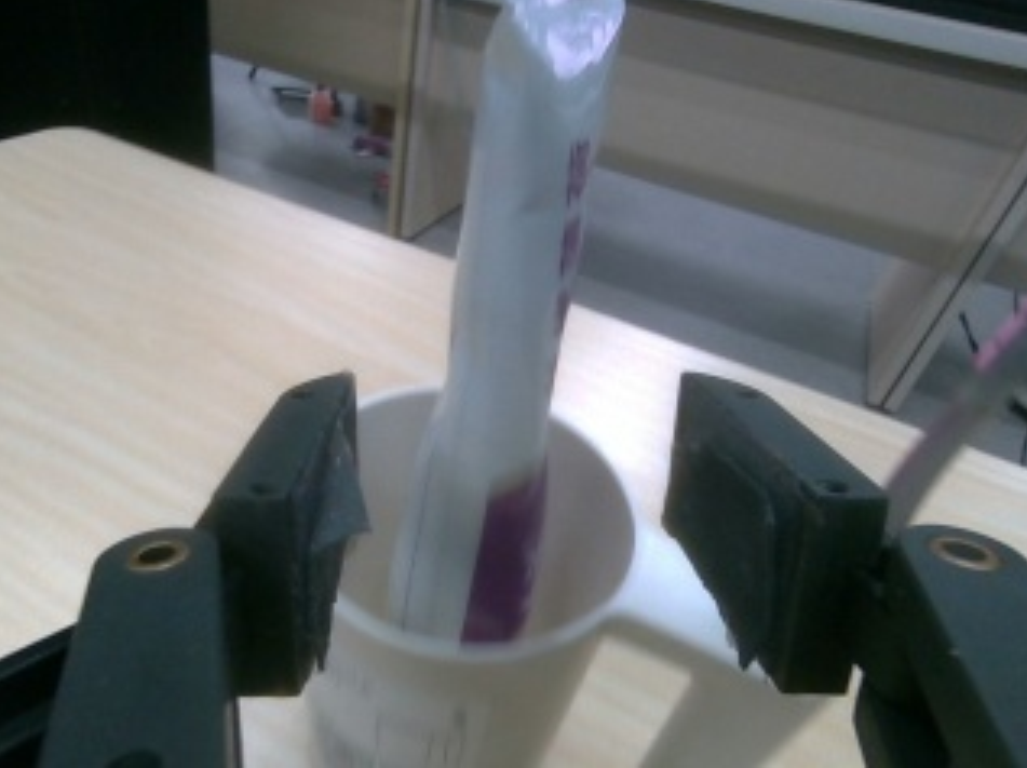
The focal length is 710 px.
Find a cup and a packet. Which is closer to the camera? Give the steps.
Cup: at (422, 701), depth ≈ 13.3 cm
Packet: at (526, 205), depth ≈ 7.3 cm
Comparison: 7.3 < 13.3
Closer: packet
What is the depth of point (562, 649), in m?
0.125
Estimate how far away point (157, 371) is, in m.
0.318
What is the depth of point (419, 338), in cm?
36.5
